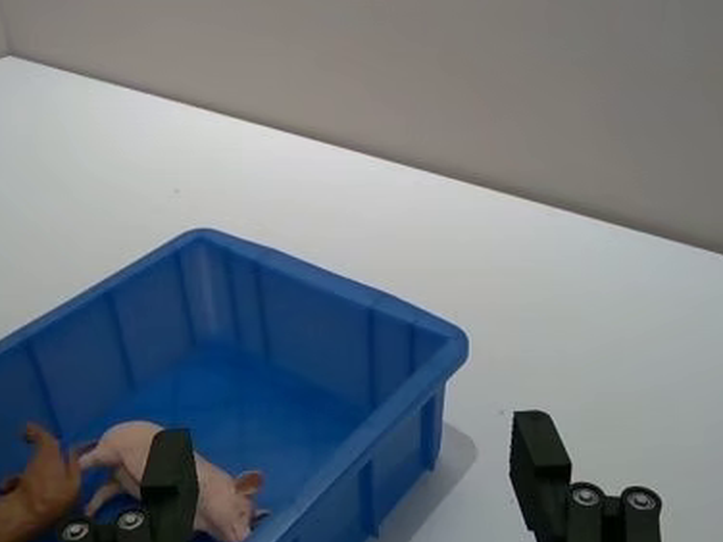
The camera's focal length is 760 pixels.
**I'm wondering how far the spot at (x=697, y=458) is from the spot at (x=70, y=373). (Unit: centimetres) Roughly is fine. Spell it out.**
Thirty-one centimetres

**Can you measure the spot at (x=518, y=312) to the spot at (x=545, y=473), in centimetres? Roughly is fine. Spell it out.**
Thirty-three centimetres

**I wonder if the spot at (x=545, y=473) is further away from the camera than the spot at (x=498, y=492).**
No

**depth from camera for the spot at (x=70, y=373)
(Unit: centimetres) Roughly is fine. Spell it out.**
Thirty-seven centimetres

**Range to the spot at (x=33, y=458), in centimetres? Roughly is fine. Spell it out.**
Thirty-three centimetres

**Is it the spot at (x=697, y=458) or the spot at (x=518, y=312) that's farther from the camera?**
The spot at (x=518, y=312)

